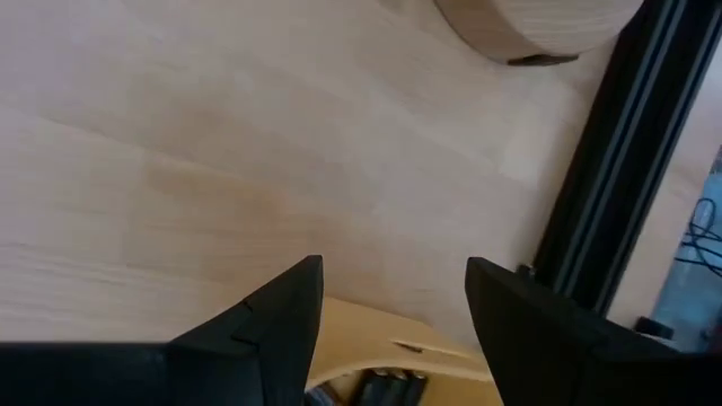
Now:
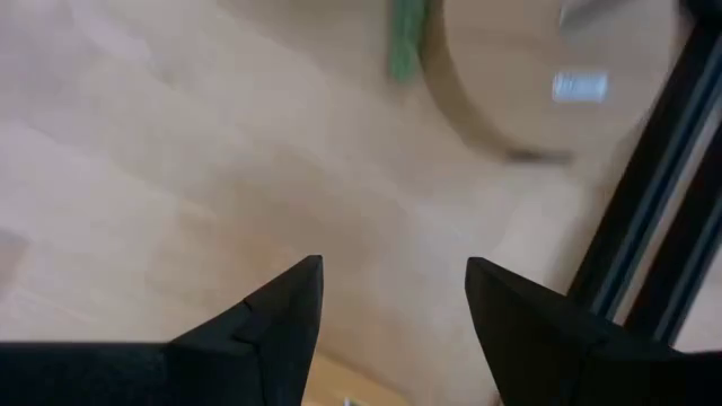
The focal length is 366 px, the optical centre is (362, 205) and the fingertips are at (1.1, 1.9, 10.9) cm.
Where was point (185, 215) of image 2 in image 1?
[156, 168]
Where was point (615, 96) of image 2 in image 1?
out of view
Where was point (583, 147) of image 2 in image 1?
[589, 45]
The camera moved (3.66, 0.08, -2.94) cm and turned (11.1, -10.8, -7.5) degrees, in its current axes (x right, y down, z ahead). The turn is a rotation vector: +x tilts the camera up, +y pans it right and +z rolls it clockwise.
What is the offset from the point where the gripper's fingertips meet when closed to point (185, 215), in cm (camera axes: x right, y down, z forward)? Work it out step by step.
Match in image 1: (156, 168)
Lens distortion: small
Corrected for the turn = (156, 168) rotated by (-11.1, 10.8, 7.5) degrees = (241, 219)
Parallax in x = 241 - 185 = 56 px
Pixels from centre = 241 - 362 = -121 px
Depth = (focal length * move right - pixels from centre * move ahead) / parallax = (366 * 3.66 - (-121) * (-2.94)) / 56 = (1339.56 - 355.74) / 56 = 983.82 / 56 = 17.6 cm
Right of the camera = (x - centre x) * depth / focal length = (185 - 362) * 17.6 / 366 = -8.5 cm
Down from the camera = (y - centre y) * depth / focal length = (215 - 205) * 17.6 / 366 = 0.5 cm
Offset = (right, down, depth) - fingertips = (-8.5, 0.5, 17.6) - (1.1, 1.9, 10.9) = (-9.6, -1.4, 6.7) cm
Between the fingers? no
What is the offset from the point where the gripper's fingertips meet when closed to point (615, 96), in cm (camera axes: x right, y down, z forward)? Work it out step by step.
Match in image 1: out of view, so can't triangulate
Estimated depth: about 20.0 cm
Right of the camera: about 14.0 cm
Down from the camera: about -6.0 cm
Offset = (right, down, depth) - fingertips = (14.0, -6.0, 20.0) - (1.1, 1.9, 10.9) = (12.9, -7.9, 9.1) cm
Between the fingers? no
